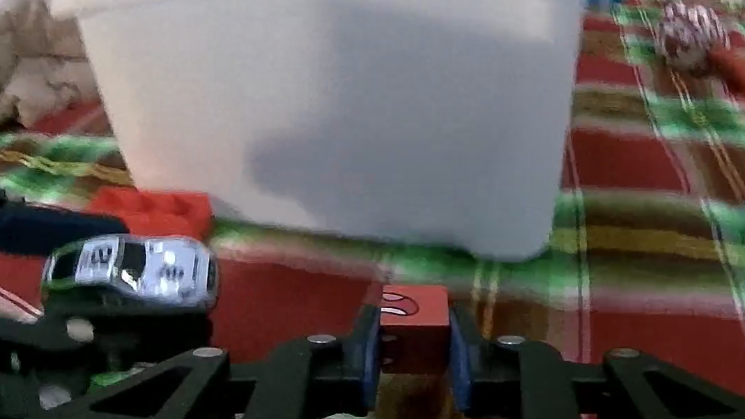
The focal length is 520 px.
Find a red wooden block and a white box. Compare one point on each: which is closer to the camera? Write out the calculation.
Red wooden block: at (413, 313), depth ≈ 12.9 cm
White box: at (367, 80), depth ≈ 19.0 cm
Comparison: 12.9 < 19.0
Closer: red wooden block
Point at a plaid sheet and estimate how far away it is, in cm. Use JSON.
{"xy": [711, 244], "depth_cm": 23.0}
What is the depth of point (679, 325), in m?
0.19
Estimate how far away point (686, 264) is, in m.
0.22
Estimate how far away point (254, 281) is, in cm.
22.6
